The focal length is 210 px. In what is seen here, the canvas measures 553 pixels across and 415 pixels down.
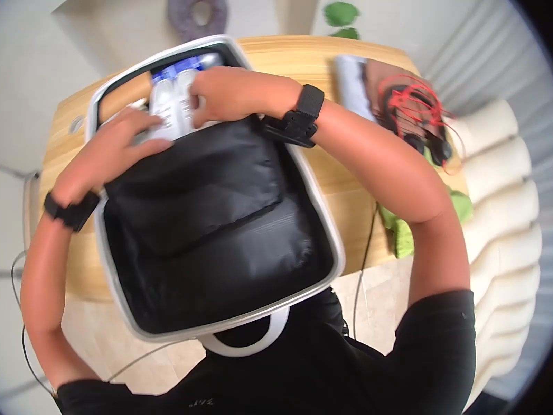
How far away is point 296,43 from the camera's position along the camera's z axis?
43.1cm

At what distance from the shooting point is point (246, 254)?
1.095 feet

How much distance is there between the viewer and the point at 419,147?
30.7 centimetres

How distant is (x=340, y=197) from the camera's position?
14.26 inches

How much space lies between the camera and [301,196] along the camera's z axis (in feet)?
1.13

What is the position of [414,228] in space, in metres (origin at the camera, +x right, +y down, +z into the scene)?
(0.178, 0.028, 0.229)

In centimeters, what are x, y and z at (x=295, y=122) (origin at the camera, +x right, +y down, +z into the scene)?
(2.0, -8.3, 19.7)

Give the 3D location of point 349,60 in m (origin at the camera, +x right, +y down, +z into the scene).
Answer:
(0.180, -0.331, 0.383)

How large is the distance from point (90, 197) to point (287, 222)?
0.977ft

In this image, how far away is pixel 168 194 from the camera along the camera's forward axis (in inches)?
11.39

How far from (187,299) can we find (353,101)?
484mm

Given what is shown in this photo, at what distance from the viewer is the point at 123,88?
11.23 inches

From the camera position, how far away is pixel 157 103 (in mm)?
309

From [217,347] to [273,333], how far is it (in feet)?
0.28

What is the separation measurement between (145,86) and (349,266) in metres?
0.50

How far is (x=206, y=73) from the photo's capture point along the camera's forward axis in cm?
20.4
